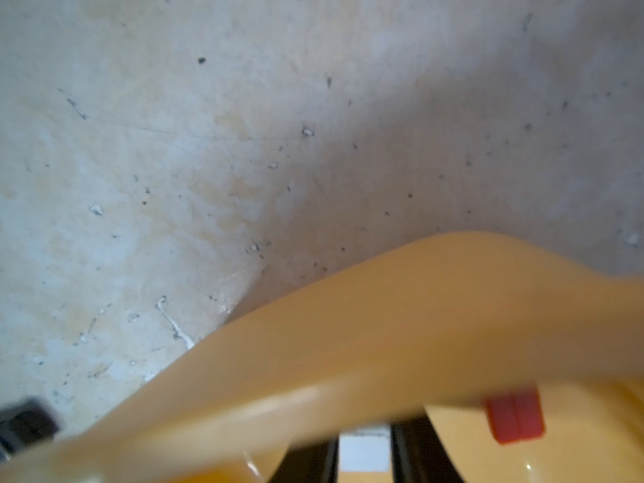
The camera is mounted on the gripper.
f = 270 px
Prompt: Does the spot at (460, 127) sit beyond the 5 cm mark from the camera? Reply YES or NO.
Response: YES

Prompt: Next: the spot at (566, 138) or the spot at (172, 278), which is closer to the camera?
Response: the spot at (566, 138)

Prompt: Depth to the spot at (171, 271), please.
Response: approx. 10.7 cm

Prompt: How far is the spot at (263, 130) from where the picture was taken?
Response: approx. 8.5 cm

